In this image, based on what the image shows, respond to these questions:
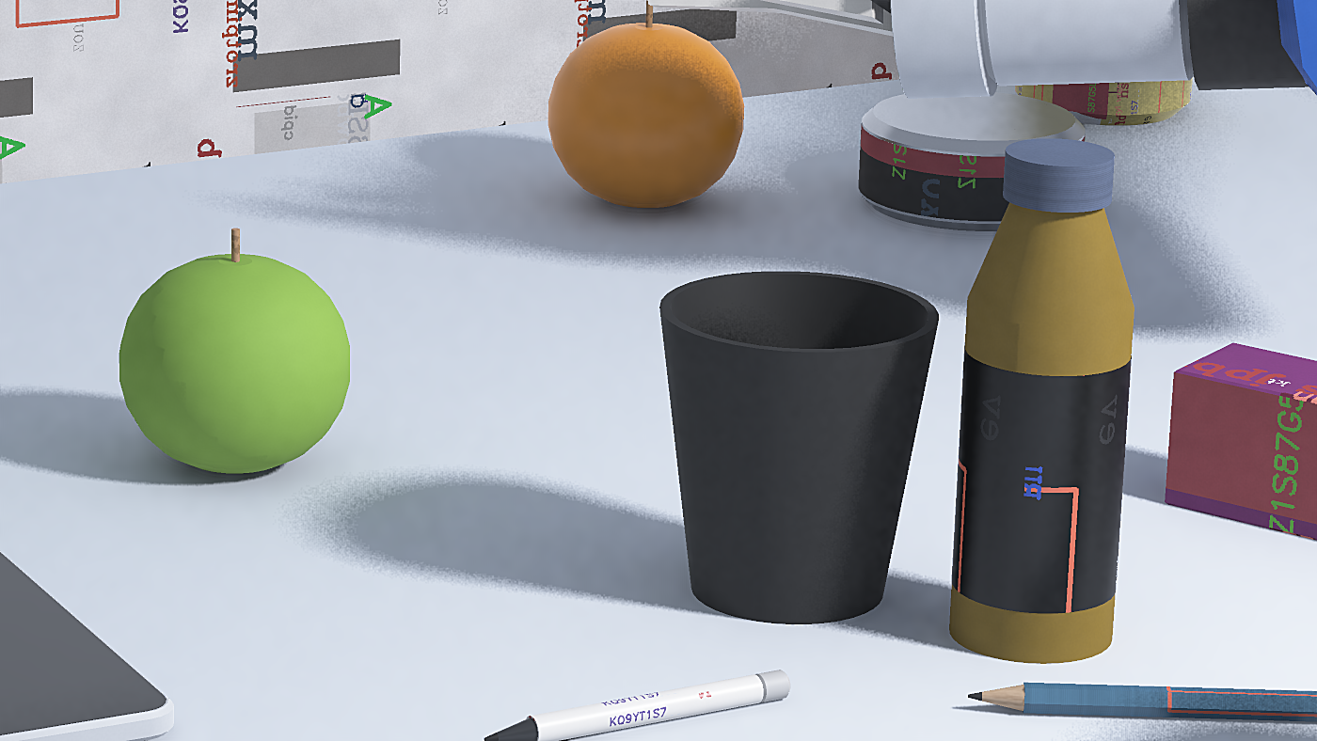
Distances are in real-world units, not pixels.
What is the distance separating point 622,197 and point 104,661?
0.507 metres

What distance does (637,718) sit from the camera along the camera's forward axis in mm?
1202

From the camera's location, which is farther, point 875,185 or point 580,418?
point 875,185

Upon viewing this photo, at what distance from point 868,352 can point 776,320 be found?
7.4 cm

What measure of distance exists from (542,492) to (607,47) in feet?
1.085

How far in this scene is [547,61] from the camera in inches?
82.81

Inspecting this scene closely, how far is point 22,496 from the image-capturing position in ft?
4.484

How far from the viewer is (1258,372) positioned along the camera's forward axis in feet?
4.528

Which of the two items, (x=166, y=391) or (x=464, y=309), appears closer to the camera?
(x=166, y=391)

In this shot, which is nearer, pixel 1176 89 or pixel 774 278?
pixel 774 278

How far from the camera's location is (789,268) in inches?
64.18

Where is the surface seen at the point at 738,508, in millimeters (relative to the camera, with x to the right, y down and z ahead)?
(23, 39, 1272)

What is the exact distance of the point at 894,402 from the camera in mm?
1266

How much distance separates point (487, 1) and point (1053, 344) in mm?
881

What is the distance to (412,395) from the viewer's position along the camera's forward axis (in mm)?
1474

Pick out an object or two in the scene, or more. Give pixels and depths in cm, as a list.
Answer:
- can (950, 155): 167.4 cm
- bottle (1043, 416): 123.8 cm

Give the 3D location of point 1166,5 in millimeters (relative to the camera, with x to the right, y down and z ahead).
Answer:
(168, -121, 1487)

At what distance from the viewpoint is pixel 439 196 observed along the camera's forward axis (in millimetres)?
1709
